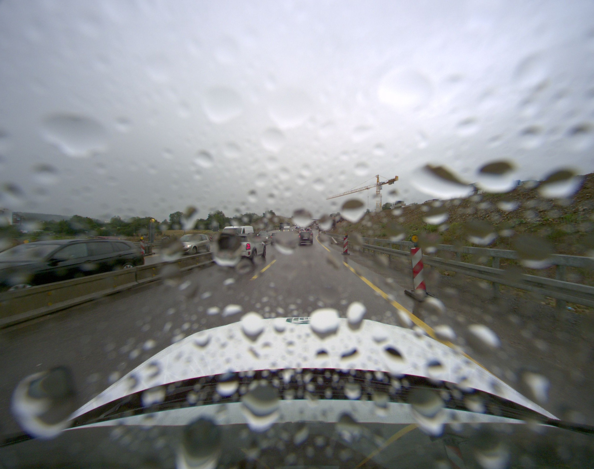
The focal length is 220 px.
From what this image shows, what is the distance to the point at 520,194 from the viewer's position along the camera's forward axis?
14.1 metres

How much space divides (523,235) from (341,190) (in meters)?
9.33

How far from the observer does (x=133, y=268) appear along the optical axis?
6.77m

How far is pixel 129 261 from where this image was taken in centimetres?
734

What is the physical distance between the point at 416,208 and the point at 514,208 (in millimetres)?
15506

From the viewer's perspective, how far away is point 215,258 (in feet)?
35.1

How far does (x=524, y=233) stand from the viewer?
34.0 ft

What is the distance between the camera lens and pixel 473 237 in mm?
12856

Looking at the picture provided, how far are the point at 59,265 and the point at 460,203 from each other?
2544 centimetres

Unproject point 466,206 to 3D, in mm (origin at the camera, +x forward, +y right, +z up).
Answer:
(18131, 13463, 2136)

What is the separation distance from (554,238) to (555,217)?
2161mm

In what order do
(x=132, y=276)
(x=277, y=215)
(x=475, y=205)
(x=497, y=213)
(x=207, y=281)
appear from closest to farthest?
1. (x=132, y=276)
2. (x=207, y=281)
3. (x=497, y=213)
4. (x=475, y=205)
5. (x=277, y=215)

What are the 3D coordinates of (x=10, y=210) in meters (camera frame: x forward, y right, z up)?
(9.38, -12.26, 0.95)

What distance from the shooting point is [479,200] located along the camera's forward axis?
17.7 m

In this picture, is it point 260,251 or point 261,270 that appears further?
point 260,251

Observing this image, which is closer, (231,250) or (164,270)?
(164,270)

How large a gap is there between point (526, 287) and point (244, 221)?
32.1ft

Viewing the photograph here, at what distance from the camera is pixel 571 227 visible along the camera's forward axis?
28.4 feet

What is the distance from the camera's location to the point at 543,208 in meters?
11.4

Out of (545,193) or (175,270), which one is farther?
(545,193)

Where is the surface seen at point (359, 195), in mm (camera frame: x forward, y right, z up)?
(15066, 3939, 2512)

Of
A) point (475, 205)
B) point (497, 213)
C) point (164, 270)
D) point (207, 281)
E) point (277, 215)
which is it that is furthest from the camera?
point (277, 215)

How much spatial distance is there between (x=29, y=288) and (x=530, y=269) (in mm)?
14240
